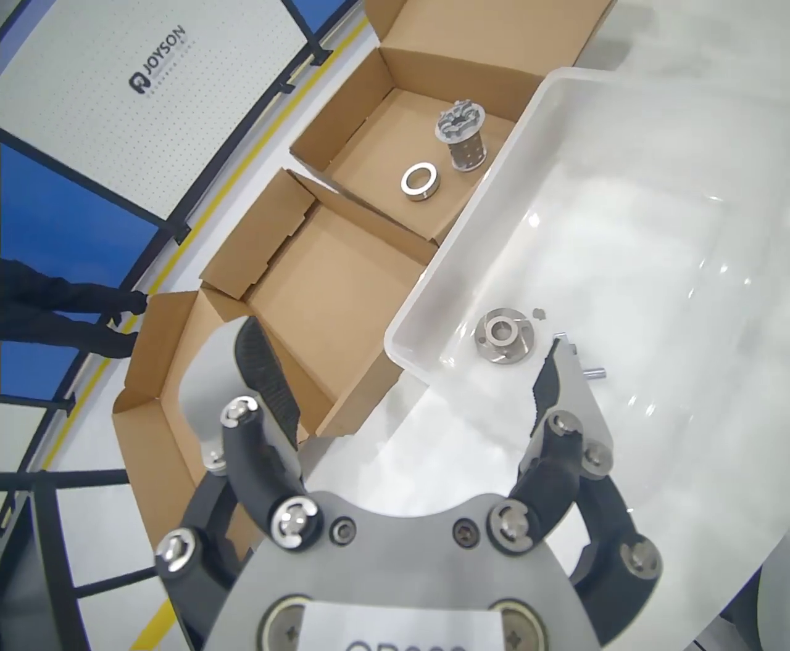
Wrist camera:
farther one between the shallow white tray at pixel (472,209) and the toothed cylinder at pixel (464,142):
toothed cylinder
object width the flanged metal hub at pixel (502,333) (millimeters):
56
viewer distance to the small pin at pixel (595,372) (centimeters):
25.1
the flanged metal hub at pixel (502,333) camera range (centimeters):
28.8
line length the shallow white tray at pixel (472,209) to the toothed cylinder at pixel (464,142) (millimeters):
142
